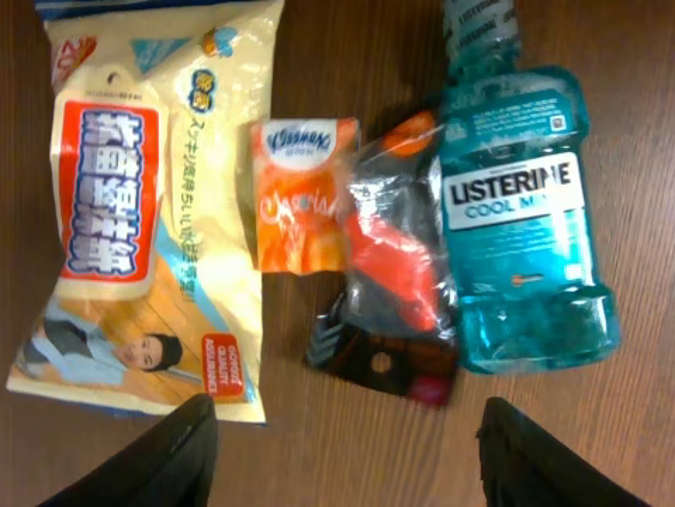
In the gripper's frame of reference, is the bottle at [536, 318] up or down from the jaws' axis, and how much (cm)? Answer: down by 4 cm
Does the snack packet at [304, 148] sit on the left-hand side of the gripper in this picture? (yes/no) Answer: yes
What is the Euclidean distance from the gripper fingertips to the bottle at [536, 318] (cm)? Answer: 13 cm
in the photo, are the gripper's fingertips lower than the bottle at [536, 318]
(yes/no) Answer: yes
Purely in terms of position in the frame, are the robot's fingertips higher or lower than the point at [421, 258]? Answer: lower
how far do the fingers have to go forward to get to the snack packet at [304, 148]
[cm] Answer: 15 cm
